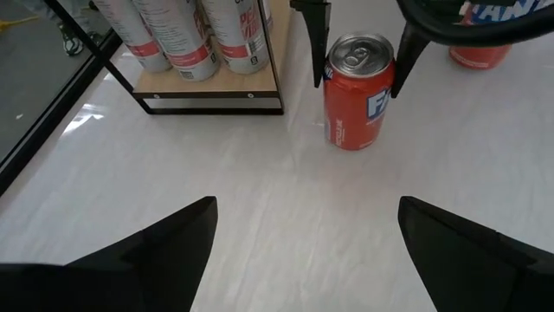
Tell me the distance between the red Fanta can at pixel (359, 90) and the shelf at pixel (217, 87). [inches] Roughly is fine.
7 inches
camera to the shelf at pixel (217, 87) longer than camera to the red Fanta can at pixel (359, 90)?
yes
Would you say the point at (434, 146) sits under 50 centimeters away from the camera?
yes
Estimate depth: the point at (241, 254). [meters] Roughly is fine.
0.30 meters
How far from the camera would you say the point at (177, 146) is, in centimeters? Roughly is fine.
37 centimeters
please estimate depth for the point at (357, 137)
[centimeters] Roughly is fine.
29 centimeters
